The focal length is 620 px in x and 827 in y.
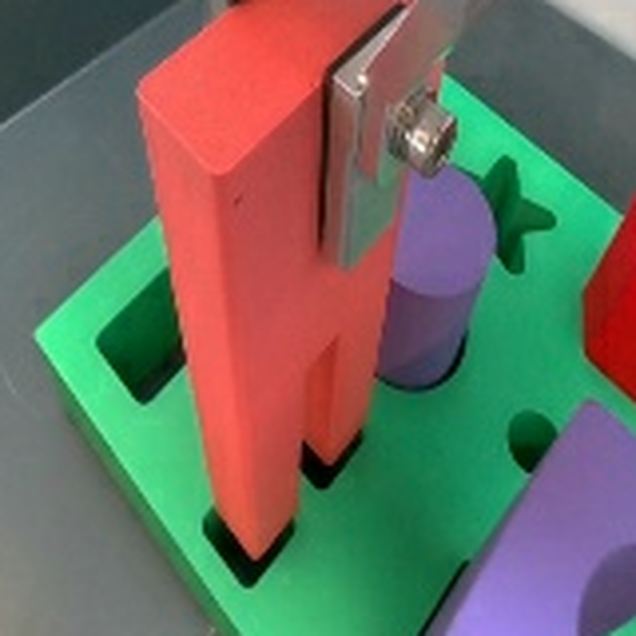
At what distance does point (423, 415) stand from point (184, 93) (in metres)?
0.168

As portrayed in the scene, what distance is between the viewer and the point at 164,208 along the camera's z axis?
5.02 inches

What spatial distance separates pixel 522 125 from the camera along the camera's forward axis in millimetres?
373

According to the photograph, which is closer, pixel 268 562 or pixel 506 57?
pixel 268 562

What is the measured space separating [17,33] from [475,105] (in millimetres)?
267

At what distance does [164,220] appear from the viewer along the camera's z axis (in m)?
0.130

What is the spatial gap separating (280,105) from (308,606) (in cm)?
15.3

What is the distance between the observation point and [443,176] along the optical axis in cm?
24.1

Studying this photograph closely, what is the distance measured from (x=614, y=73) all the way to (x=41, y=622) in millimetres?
355

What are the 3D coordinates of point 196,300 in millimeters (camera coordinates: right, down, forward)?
(-27, -3, 137)

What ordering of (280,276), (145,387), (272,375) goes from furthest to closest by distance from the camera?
(145,387), (272,375), (280,276)

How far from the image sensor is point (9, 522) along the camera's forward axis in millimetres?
272

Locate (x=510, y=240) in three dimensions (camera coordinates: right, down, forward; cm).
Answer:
(9.9, -3.0, 32.4)

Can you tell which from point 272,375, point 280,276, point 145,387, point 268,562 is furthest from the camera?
point 145,387

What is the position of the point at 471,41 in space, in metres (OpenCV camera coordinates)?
(0.094, -0.128, 0.384)

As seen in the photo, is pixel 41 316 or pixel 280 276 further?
pixel 41 316

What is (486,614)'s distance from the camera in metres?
0.126

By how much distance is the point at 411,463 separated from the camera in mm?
246

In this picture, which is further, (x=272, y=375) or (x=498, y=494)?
(x=498, y=494)

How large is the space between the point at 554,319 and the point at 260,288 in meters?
0.187

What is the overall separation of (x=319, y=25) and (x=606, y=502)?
3.81 inches

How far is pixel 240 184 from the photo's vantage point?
109mm

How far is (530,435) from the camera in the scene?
27.0 cm
